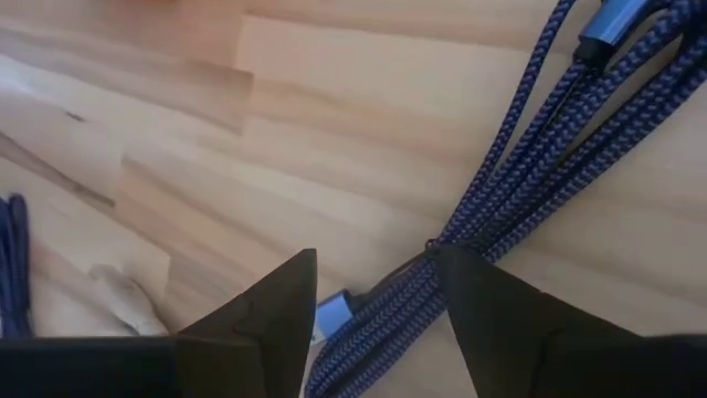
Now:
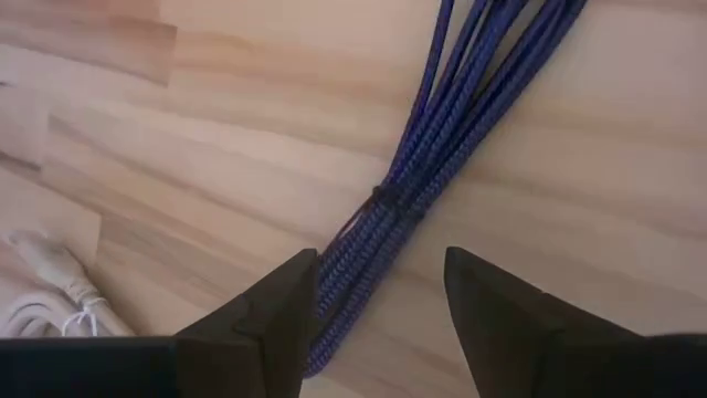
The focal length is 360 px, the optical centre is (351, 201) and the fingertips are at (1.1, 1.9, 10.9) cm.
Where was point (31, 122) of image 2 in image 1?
[105, 158]
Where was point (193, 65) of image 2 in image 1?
[269, 115]
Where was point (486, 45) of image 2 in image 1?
[571, 123]
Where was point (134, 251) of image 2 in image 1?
[202, 295]
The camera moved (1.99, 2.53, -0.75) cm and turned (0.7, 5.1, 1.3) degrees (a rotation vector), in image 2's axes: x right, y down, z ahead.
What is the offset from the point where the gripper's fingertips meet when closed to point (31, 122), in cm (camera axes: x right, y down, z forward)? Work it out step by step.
In image 1: (105, 158)
Lens distortion: small
Without the rotation = (105, 158) rotated by (-0.7, -5.1, -1.3) degrees = (54, 166)
Shift in y = 166 - 122 = 44 px
Pixels from centre = 166 - 201 = -35 px
Depth = (focal length · move down - pixels from centre · move ahead) / shift = (360 · 2.53 - (-35) · (-0.75)) / 44 = (910.8 - 26.25) / 44 = 884.55 / 44 = 20.1 cm
Right of the camera ≈ -18.1 cm
Down from the camera ≈ -4.5 cm
From the fingertips = (right, down, depth) - fingertips = (-18.1, -4.5, 20.1) - (1.1, 1.9, 10.9) = (-19.2, -6.4, 9.2) cm
Between the fingers? no
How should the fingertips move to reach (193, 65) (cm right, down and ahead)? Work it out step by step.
In image 1: (269, 115)
Lens distortion: small
Without the rotation = (269, 115) rotated by (-0.7, -5.1, -1.3) degrees = (233, 120)
Shift in y = 120 - 65 = 55 px
Pixels from centre = 120 - 201 = -81 px
Depth = (focal length · move down - pixels from centre · move ahead) / shift = (360 · 2.53 - (-81) · (-0.75)) / 55 = (910.8 - 60.75) / 55 = 850.05 / 55 = 15.5 cm
Right of the camera = (x - centre x) · depth / focal length = (193 - 351) · 15.5 / 360 = -6.8 cm
Down from the camera = (y - centre y) · depth / focal length = (65 - 201) · 15.5 / 360 = -5.9 cm
From the fingertips = (right, down, depth) - fingertips = (-6.8, -5.9, 15.5) - (1.1, 1.9, 10.9) = (-7.9, -7.8, 4.6) cm
Between the fingers? no
